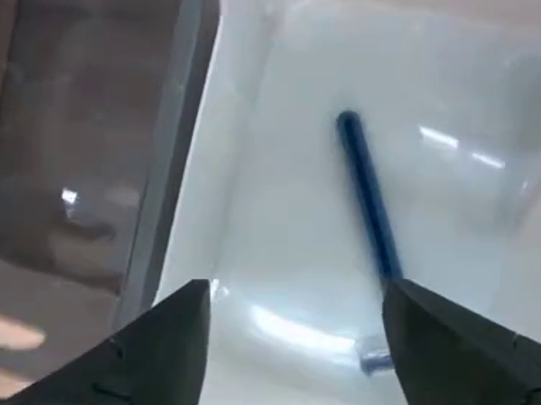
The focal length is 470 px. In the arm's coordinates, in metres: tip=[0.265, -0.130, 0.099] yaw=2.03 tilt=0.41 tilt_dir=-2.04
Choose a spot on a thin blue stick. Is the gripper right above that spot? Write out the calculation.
Thin blue stick: pixel (369, 215)
Going straight down, the gripper lands at: (343, 258)
Error right in the picture ≈ 0.012 m
Error up in the picture ≈ 0.020 m
Picture right, in the arm's axes = (cos(yaw), sin(yaw)) = (cos(2.03), sin(2.03)) = (-0.443, 0.896)
Picture up, in the arm's axes = (-sin(yaw), cos(yaw)) = (-0.896, -0.443)
Move = error right * picture right + error up * picture up = 0.012 * (-0.443, 0.896) + 0.020 * (-0.896, -0.443) = (-0.023, 0.002) m
Goal = tip + move = (0.265, -0.130) + (-0.023, 0.002) = (0.242, -0.128) m
Distance to move = sqrt((-0.023)^2 + 0.002^2) = 0.023 m
Lined up (within 0.02 m)? 0.023 >= 0.02, so no
